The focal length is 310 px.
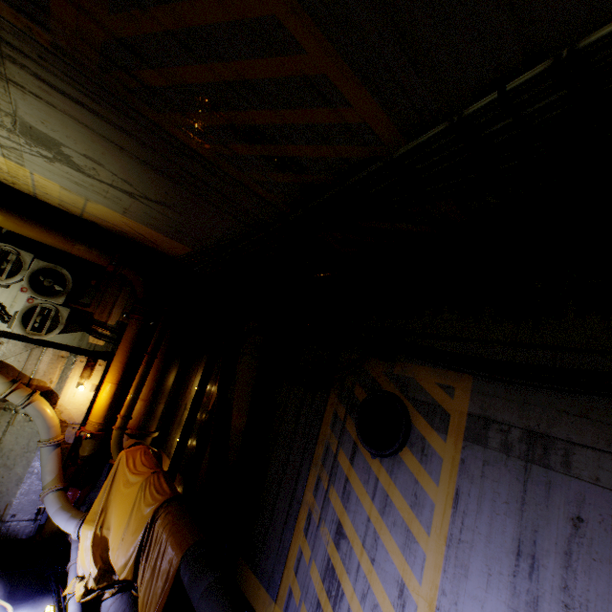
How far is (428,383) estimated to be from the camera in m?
3.82

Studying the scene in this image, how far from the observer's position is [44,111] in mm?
3613

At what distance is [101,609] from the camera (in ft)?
17.3

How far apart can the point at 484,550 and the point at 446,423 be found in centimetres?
115

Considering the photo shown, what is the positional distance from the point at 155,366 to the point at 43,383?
232 centimetres

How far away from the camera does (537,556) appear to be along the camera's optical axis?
103 inches

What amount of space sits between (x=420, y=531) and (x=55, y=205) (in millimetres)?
9178

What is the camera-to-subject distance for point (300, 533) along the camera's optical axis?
4414 mm

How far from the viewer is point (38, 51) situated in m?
2.75

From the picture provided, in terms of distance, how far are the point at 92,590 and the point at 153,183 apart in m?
6.98

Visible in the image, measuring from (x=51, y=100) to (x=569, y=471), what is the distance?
6.35 meters

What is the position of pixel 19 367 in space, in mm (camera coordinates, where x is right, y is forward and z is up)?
(-6340, 6773, -1365)

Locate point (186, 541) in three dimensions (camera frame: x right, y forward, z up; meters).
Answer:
(-1.70, 4.38, -3.37)

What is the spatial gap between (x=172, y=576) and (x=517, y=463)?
4.57 metres

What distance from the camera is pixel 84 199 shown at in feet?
20.0

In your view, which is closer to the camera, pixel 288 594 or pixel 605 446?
pixel 605 446

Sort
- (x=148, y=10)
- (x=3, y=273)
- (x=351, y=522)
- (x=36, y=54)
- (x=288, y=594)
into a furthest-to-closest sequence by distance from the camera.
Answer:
(x=3, y=273), (x=288, y=594), (x=351, y=522), (x=36, y=54), (x=148, y=10)

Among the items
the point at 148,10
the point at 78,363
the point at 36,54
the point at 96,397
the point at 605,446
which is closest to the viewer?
the point at 148,10

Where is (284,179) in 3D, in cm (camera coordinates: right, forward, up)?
(-25, 357, 148)

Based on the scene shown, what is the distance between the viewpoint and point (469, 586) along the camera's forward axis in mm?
2865

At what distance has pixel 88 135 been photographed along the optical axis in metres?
3.84

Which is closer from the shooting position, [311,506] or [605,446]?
[605,446]

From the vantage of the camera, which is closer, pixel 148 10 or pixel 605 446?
pixel 148 10
